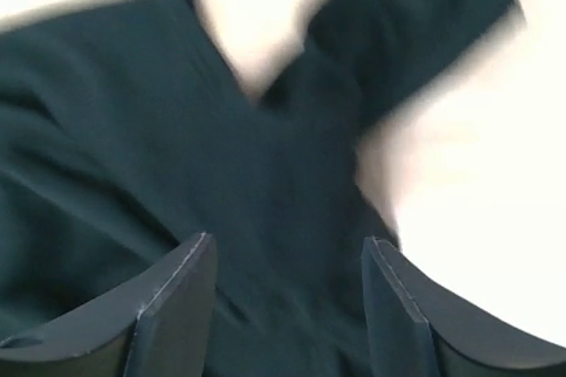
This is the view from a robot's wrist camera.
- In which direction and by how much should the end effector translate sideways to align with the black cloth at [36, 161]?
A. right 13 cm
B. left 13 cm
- B
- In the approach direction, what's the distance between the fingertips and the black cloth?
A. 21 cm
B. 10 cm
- B
